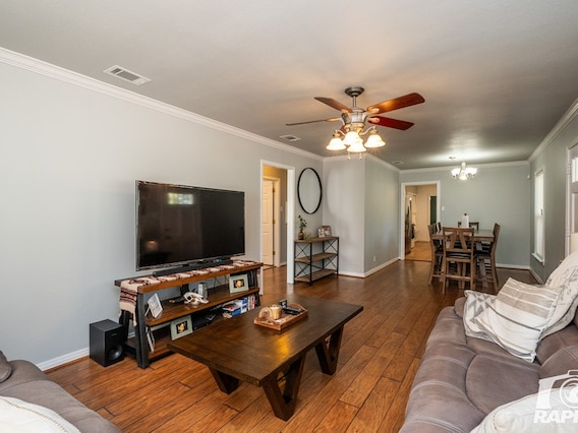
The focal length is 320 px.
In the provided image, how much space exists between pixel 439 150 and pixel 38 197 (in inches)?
227

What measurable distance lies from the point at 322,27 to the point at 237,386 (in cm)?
252

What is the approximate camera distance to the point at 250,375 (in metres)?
1.62

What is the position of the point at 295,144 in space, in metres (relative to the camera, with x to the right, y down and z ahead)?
(0.11, -1.20, 5.27)

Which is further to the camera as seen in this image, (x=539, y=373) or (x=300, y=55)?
(x=300, y=55)

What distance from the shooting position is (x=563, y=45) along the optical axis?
2.15m

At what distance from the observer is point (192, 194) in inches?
130

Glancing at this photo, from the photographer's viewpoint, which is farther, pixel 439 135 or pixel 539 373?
pixel 439 135

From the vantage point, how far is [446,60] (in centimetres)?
238

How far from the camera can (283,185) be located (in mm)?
7654

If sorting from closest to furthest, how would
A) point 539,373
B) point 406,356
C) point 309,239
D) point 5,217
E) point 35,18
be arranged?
point 539,373 < point 35,18 < point 5,217 < point 406,356 < point 309,239

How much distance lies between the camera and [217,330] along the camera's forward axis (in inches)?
88.3

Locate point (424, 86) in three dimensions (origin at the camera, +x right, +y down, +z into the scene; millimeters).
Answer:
(1235, -1179, 2859)

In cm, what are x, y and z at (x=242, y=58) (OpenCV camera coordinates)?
(-35, -119, 237)

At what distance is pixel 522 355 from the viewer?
174 centimetres

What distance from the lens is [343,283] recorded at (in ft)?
18.7

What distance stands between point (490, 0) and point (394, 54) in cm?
67

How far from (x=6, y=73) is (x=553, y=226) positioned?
640 centimetres

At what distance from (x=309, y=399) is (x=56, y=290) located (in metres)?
2.21

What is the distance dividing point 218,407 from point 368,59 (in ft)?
8.77

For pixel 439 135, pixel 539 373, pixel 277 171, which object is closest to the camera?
pixel 539 373

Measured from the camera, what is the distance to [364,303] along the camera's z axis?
444cm

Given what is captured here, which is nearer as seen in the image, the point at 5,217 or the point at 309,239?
the point at 5,217
